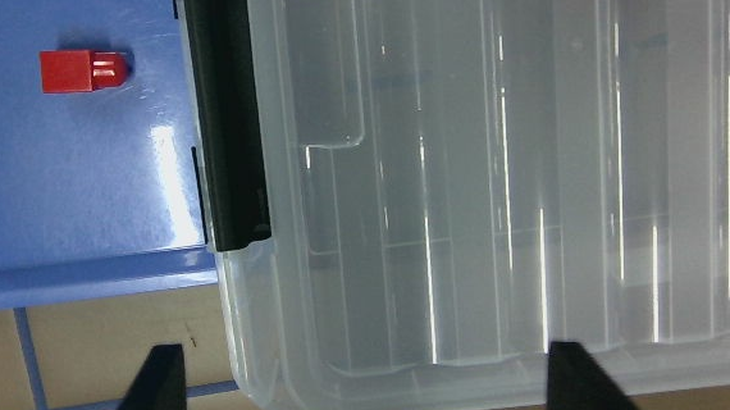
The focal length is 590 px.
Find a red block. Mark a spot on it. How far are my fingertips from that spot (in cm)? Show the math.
Where the fingertips would meet: pixel (369, 348), depth ~ 16.0 cm
Red block: pixel (68, 69), depth ~ 43.7 cm
Forward = object depth - fingertip depth = 43.7 - 16.0 = 27.7 cm
Right of the fingertips ~ -20.2 cm
Down from the fingertips ~ -10.5 cm
Straight-line distance = sqrt(forward**2 + right**2 + down**2) = sqrt(27.7**2 + (-20.2)**2 + (-10.5)**2) = 35.9 cm
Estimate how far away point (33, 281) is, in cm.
47.6
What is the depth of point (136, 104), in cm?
47.5
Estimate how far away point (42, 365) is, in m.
0.50
